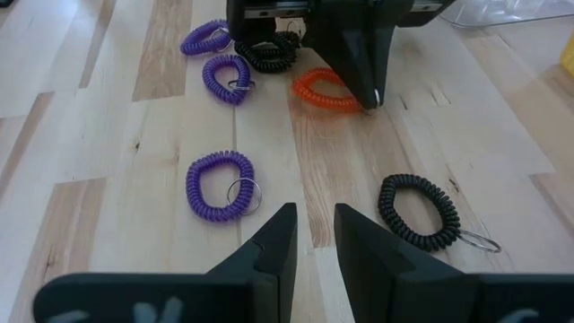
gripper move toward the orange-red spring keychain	Right: 3.3cm, up: 1.8cm, forward: 13.5cm
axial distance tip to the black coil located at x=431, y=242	4.7cm
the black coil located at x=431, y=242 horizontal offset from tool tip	Right: 7.3cm
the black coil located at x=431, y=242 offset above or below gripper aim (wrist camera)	Down: 4.8cm
